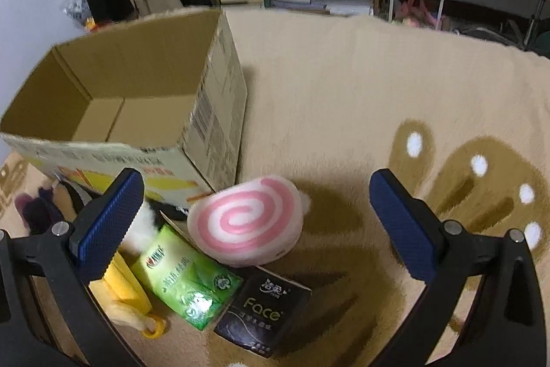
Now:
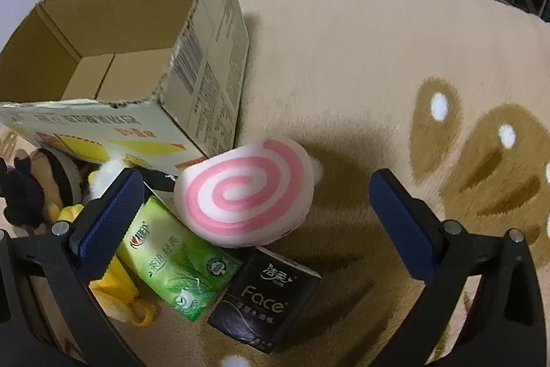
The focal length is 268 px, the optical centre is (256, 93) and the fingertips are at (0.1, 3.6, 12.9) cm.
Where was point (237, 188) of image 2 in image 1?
[240, 216]
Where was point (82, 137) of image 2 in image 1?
[106, 173]
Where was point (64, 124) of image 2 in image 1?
[90, 161]
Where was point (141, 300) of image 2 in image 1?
[154, 315]
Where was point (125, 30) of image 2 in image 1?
[136, 78]
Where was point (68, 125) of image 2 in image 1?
[94, 163]
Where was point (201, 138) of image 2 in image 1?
[211, 177]
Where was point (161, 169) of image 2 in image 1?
[173, 203]
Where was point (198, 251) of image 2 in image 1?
[206, 270]
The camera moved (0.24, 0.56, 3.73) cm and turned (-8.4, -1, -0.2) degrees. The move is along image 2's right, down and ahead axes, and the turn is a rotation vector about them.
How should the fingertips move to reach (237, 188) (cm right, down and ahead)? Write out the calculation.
Match in image 1: (240, 216)
Lens distortion: too large to triangulate
Depth: about 13.5 cm
Right of the camera: about -1.0 cm
Down from the camera: about 5.0 cm
Offset = (right, down, depth) - fingertips = (-1.0, 5.0, 13.5) - (0.1, 3.6, 12.9) = (-1.1, 1.4, 0.6) cm
If I closed now, would that point be between the fingertips? maybe
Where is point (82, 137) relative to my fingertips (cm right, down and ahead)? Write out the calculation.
Match in image 1: (106, 173)
Lens distortion: too large to triangulate
Depth: about 15.2 cm
Right of the camera: about -11.7 cm
Down from the camera: about 2.9 cm
Offset = (right, down, depth) - fingertips = (-11.7, 2.9, 15.2) - (0.1, 3.6, 12.9) = (-11.8, -0.7, 2.3) cm
If I closed now, would that point be between the fingertips? no
